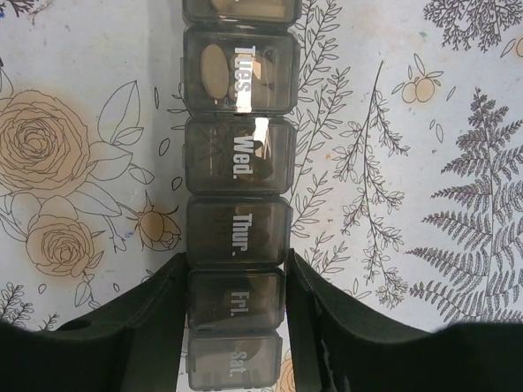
Q1. how far is the tan pill at 214,61 off the gripper centerline, left or right?
A1. Left by 7 millimeters

Q2. How far away from the viewer does the tan pill at 214,61 sit?
A2. 113 millimeters

